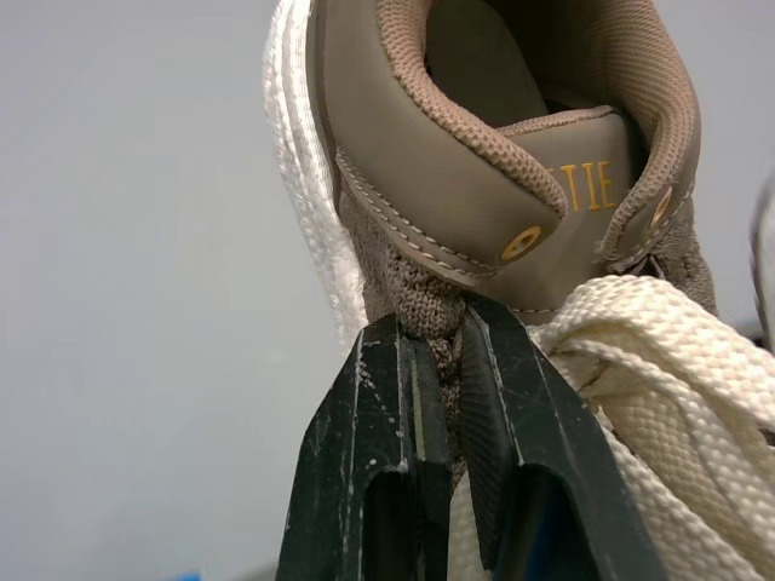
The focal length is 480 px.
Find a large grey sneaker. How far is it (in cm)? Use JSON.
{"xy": [501, 148], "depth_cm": 6.9}
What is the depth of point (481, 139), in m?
0.068
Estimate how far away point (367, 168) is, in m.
0.080
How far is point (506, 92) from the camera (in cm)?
12.5
